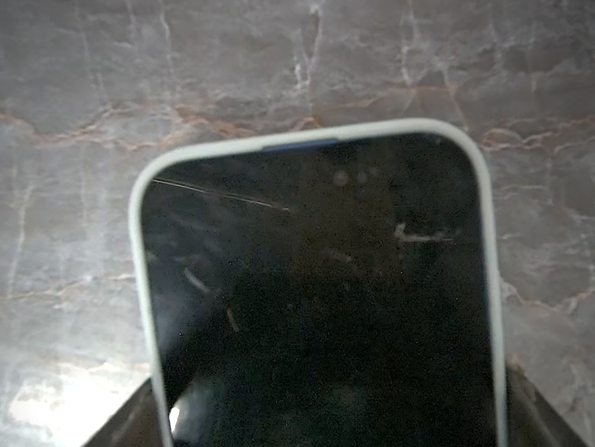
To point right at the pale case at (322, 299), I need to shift 0.1 centimetres to the left and 2.6 centimetres up.
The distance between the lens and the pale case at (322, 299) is 8.6 centimetres.
